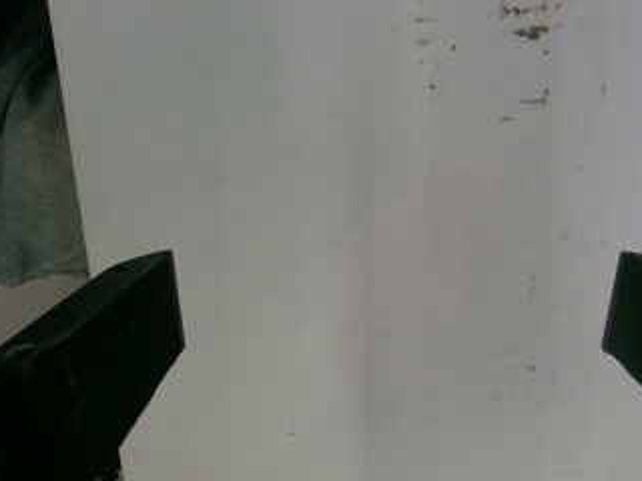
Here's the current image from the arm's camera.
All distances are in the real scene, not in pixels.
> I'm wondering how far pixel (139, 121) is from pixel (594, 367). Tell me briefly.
Estimated: 27.8 centimeters.
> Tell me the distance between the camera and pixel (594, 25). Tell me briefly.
Roughly 20.6 centimeters from the viewpoint.
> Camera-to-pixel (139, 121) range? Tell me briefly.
About 22.7 centimeters.
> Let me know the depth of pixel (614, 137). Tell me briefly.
Approximately 21.4 centimeters.
